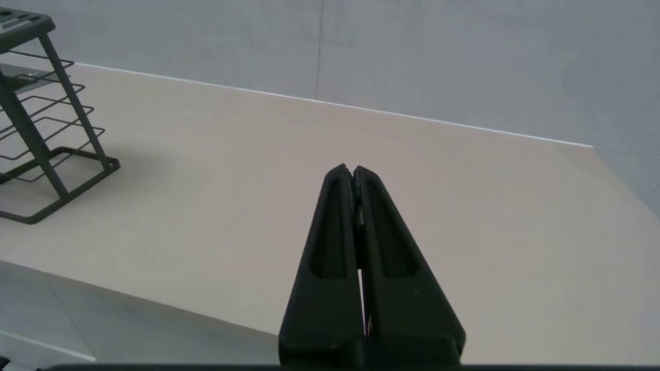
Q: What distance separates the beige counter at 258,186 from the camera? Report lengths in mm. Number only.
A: 487
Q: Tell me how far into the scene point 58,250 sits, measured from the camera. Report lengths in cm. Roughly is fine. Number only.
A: 39
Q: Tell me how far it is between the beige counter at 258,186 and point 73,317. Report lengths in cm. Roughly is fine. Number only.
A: 30
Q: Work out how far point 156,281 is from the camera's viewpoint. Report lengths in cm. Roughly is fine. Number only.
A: 36
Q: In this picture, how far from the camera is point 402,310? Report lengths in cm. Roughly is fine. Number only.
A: 7
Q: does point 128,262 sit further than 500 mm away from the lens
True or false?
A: False.
